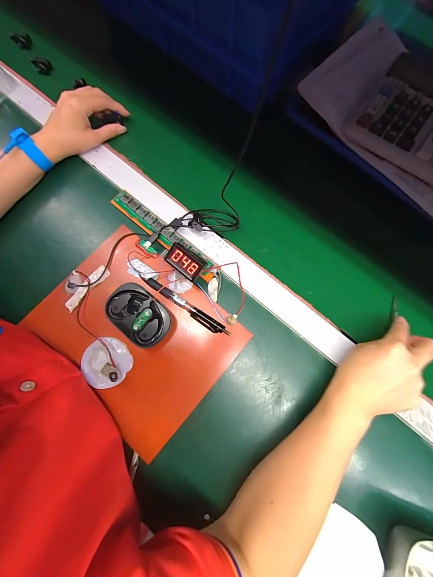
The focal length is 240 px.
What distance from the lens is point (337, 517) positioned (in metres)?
0.285

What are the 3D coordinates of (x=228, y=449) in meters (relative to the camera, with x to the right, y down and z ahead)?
(0.016, 0.204, 0.307)

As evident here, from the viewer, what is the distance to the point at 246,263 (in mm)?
367

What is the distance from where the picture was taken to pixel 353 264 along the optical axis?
1.197 ft

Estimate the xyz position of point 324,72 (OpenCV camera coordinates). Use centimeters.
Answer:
(17.1, -34.2, 37.8)

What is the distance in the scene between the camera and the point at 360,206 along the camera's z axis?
0.423 meters

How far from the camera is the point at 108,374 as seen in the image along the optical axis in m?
0.299

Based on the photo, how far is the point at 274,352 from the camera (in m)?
0.333

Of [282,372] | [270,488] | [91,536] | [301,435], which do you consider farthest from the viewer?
[282,372]

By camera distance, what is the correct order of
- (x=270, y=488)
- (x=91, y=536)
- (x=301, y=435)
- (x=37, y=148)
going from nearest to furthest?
1. (x=91, y=536)
2. (x=270, y=488)
3. (x=301, y=435)
4. (x=37, y=148)

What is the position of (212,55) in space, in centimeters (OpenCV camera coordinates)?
(-0.6, -36.1, 37.2)

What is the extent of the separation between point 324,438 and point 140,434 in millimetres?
215

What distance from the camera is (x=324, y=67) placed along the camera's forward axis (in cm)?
37.9

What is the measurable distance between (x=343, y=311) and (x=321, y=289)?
0.149 feet

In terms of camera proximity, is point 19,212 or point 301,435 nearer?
point 301,435

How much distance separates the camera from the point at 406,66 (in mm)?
358

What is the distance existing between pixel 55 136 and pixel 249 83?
30.8 centimetres

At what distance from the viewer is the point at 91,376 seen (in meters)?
0.310

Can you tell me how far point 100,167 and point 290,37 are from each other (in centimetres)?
34.7

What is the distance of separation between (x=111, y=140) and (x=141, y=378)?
391 millimetres

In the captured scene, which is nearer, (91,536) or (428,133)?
(91,536)

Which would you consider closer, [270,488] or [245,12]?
[270,488]

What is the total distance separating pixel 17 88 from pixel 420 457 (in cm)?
83.9
